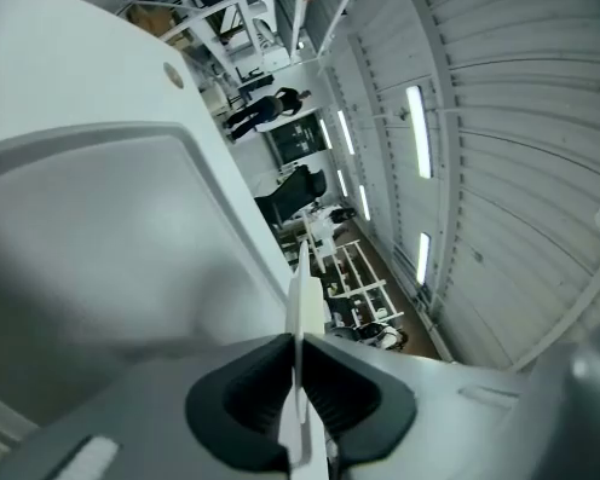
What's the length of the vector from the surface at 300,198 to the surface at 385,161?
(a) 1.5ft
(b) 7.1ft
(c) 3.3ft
b
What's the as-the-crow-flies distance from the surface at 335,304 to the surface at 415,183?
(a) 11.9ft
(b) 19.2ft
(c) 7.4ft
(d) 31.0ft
c
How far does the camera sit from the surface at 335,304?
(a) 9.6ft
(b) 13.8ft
a
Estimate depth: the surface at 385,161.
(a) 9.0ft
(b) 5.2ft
a
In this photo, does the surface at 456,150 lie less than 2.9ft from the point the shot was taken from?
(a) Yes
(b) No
b
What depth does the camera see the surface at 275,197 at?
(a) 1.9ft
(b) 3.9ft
b
